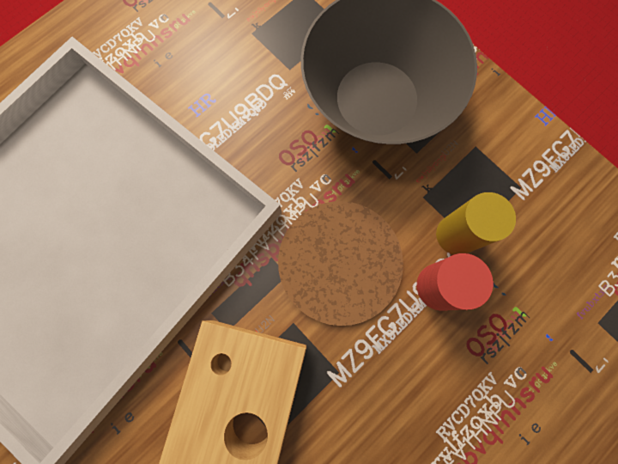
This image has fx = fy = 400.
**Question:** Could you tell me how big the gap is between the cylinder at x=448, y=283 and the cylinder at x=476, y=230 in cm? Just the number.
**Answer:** 1

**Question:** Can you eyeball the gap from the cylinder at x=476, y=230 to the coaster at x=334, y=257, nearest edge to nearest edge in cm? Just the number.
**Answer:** 3

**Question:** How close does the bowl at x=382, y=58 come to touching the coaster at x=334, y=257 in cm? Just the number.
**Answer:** 5

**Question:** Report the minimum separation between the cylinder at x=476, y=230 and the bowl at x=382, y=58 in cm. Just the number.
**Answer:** 5

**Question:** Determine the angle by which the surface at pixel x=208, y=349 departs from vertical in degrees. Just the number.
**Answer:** 90

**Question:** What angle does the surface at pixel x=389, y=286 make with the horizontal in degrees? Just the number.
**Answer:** 0

